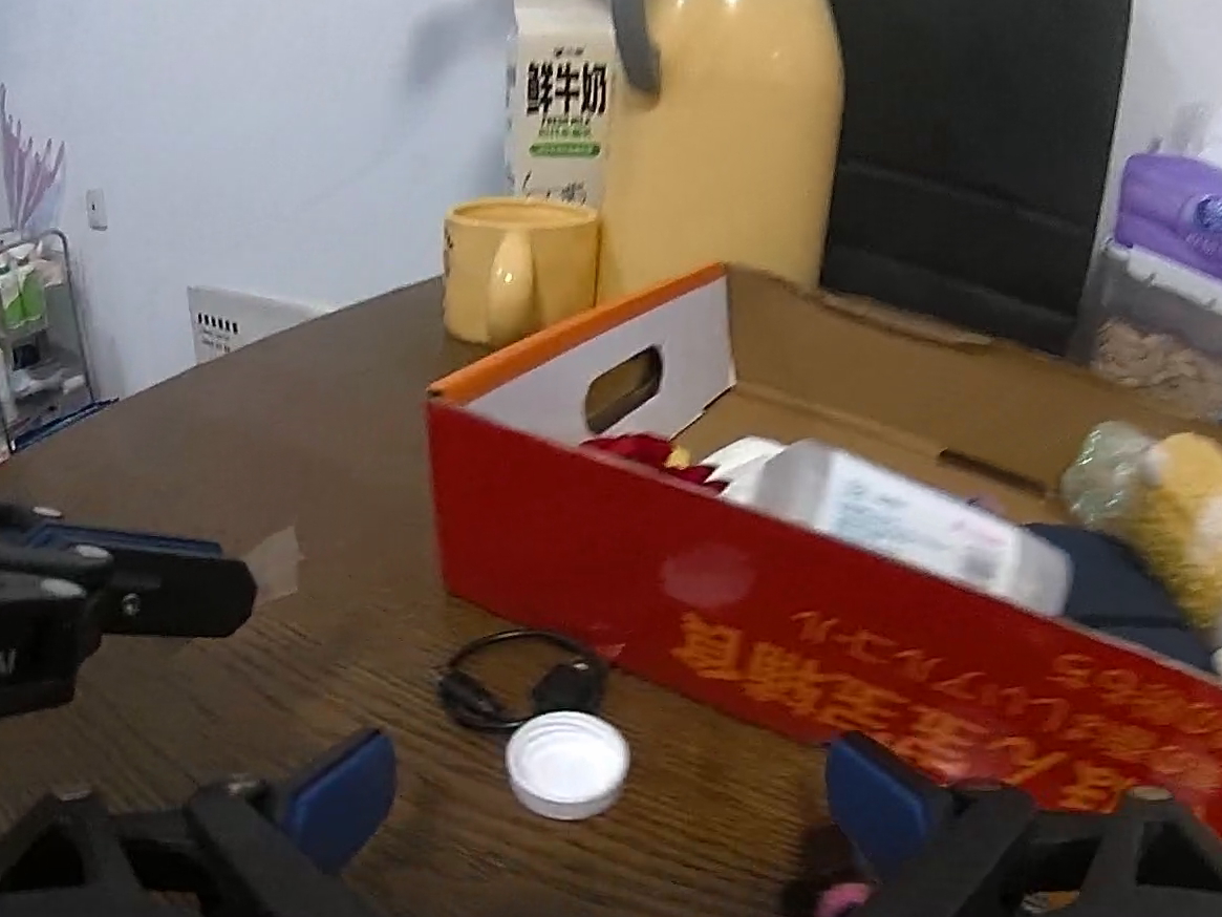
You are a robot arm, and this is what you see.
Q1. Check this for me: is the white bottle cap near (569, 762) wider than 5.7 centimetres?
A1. no

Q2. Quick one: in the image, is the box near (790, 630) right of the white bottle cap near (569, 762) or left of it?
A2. right

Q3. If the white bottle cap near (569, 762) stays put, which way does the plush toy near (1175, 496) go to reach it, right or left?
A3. left

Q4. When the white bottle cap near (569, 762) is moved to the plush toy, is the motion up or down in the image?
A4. up

